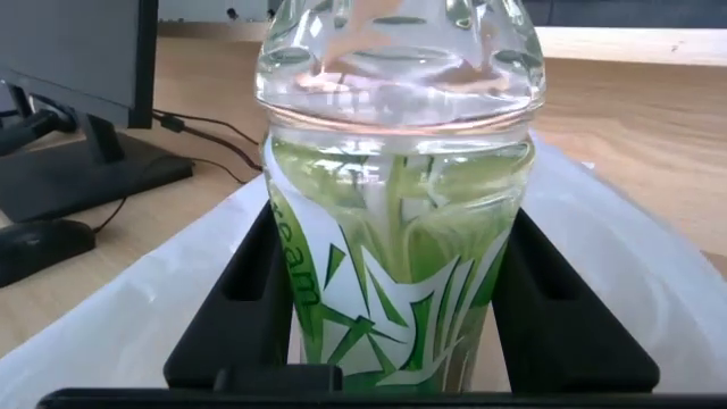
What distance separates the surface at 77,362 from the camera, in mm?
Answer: Roughly 182mm.
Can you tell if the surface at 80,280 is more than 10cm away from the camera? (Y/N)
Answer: Y.
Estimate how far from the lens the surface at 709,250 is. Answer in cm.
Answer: Roughly 28.6cm.
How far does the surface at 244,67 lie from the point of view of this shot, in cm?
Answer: Roughly 48.1cm.
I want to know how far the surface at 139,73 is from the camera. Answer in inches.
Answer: Roughly 9.5in.
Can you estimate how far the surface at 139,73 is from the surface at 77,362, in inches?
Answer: Roughly 6.9in.
